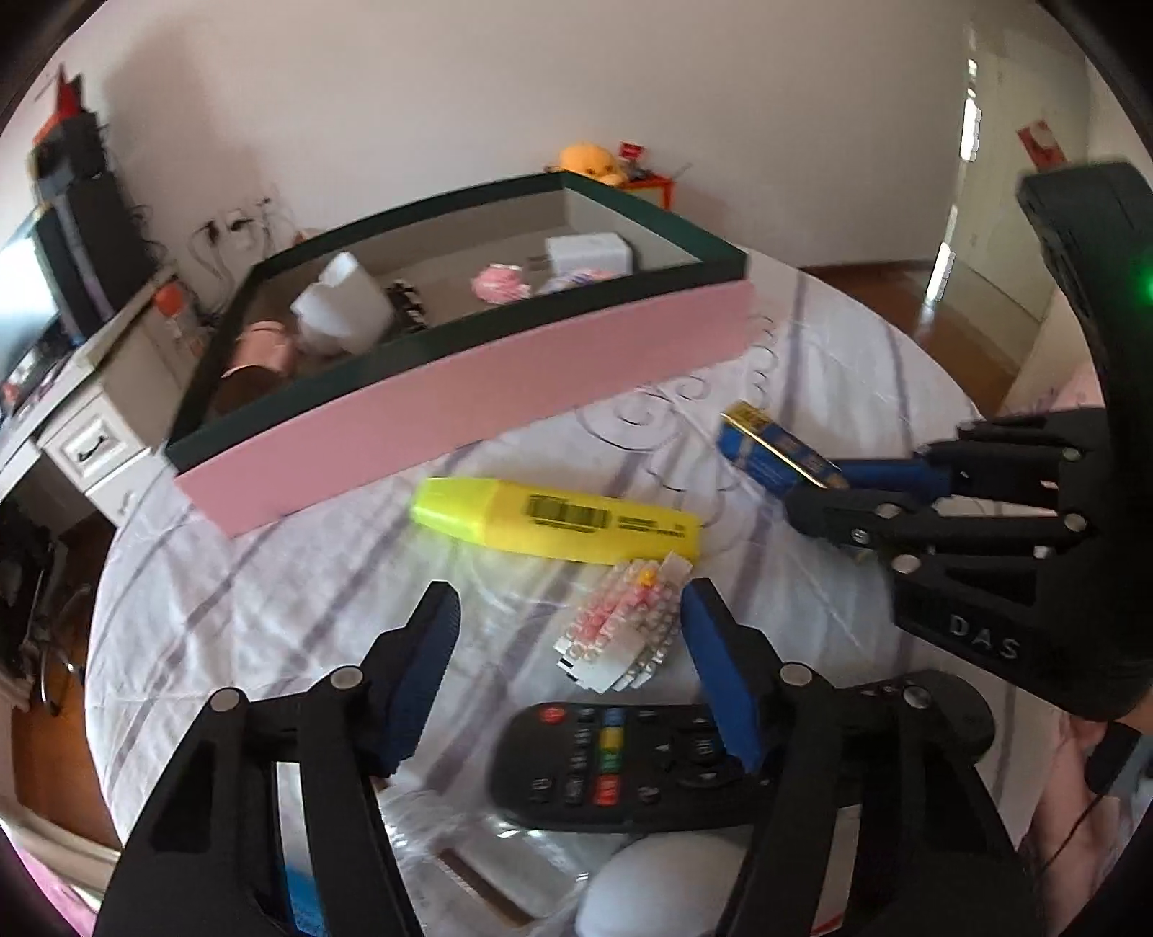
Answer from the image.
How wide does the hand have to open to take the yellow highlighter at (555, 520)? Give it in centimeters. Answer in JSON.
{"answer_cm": 2.4}

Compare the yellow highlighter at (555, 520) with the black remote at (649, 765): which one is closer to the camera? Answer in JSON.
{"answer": "black remote"}

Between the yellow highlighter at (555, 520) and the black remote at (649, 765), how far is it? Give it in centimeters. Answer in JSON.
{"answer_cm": 8.4}

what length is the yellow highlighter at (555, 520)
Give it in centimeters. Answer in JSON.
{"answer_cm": 10.4}

